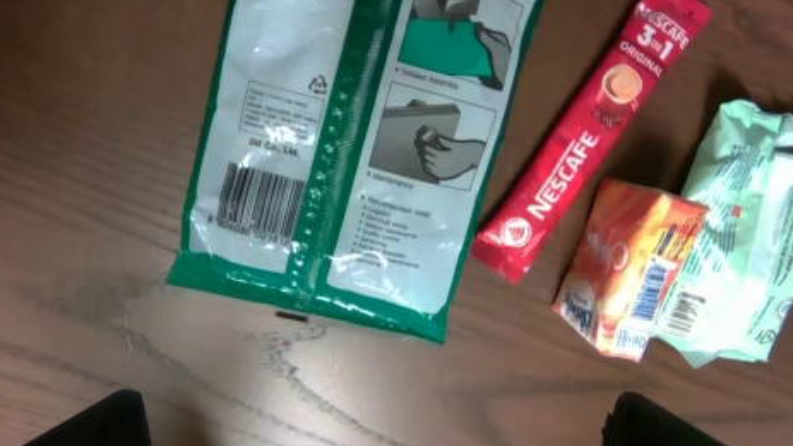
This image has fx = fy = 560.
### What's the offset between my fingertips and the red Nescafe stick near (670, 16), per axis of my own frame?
Go 13.6 cm to the right, 4.7 cm up and 19.8 cm forward.

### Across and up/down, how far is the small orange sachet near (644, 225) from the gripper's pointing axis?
To line the gripper up with the small orange sachet near (644, 225) in its own frame, it should move 11.4 cm to the right and 3.0 cm down.

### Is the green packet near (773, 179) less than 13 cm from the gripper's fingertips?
no

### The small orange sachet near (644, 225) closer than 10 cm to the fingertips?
no

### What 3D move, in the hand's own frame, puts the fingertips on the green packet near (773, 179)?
Measured from the fingertips in the gripper's own frame, the green packet near (773, 179) lies 18.9 cm to the right, 2.2 cm down and 17.2 cm forward.

